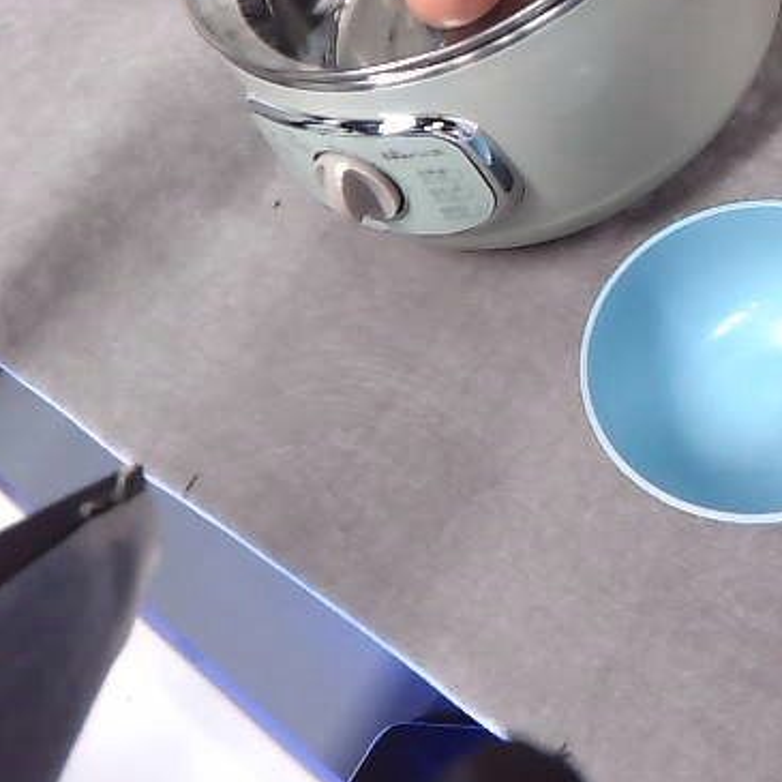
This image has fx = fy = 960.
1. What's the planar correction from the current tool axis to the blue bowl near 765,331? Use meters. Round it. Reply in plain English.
The alignment correction needed for the blue bowl near 765,331 in the end effector's frame is 0.11 meters to the right and 0.07 meters down.
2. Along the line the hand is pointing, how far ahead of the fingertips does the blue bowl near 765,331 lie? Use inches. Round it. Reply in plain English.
Projected onto the approach axis, the distance from the fingertips to the blue bowl near 765,331 comes to 9 inches.
